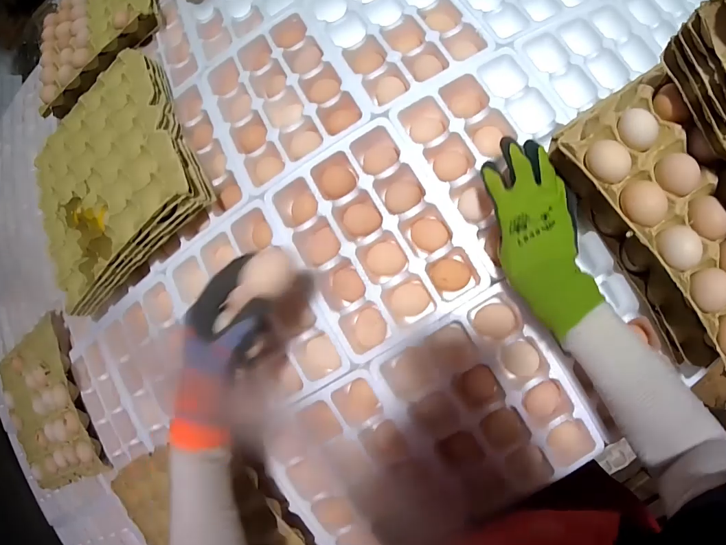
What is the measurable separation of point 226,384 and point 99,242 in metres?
0.31

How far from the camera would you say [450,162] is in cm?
49.4

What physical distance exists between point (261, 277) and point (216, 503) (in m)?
0.20

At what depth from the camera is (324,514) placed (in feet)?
1.55

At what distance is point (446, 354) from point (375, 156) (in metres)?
0.25

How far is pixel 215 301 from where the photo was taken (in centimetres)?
36.2

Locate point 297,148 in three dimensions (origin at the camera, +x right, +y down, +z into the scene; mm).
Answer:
(-89, -161, 534)

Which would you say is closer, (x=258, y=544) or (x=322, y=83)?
(x=258, y=544)

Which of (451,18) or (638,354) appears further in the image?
(451,18)

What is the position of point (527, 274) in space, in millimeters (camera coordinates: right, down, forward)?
(147, 2, 357)

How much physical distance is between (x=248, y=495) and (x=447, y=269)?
37.2 cm

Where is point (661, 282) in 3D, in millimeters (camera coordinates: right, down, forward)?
(296, 14, 344)

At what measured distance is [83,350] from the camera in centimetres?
59.4

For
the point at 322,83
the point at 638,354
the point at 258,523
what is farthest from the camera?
the point at 322,83

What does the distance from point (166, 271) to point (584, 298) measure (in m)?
0.52

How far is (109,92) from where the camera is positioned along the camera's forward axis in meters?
0.50

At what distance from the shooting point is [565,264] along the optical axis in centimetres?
35.3

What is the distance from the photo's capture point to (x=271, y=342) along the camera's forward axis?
20.05 inches

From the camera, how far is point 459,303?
452mm

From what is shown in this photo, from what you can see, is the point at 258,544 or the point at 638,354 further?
the point at 258,544

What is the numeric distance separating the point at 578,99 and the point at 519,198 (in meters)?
0.19

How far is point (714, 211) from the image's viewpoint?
0.860ft

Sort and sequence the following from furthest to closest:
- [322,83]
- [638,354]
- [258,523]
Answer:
[322,83]
[258,523]
[638,354]
